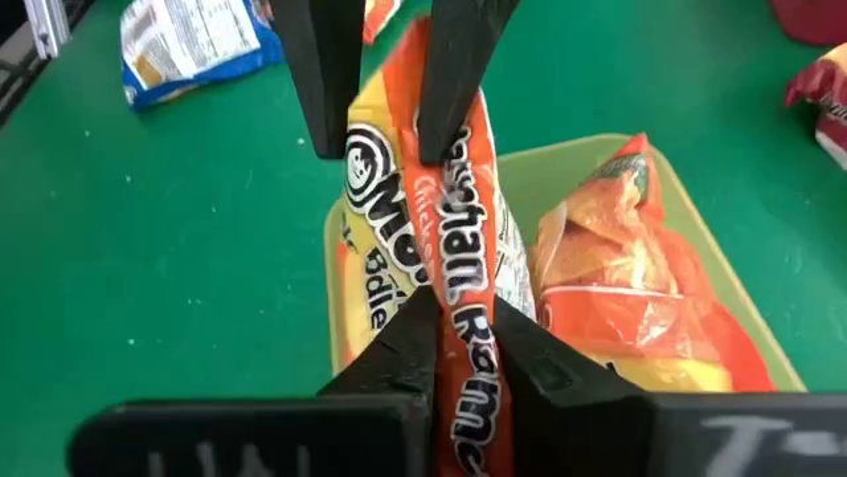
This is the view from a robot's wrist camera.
Operator: With equal real widths, which would appear wider in the image: the blue packet at x=195, y=41 or the orange Maruchan packet at x=630, y=306?
Robot: The orange Maruchan packet
Operator: Which is safer from a crop that removes the bottom part of the photo, the blue packet at x=195, y=41 or the orange Maruchan packet at x=630, y=306?
Robot: The blue packet
Operator: Which would survive longer if the image were gradually cropped from the left: the blue packet at x=195, y=41 or the orange Maruchan packet at x=630, y=306?
Robot: The orange Maruchan packet
Operator: In photo terms, if a rope tied to the orange Maruchan packet at x=630, y=306 is pulled leftwards, does the orange Maruchan packet at x=630, y=306 move toward the centre or away from the centre?
Robot: Toward the centre
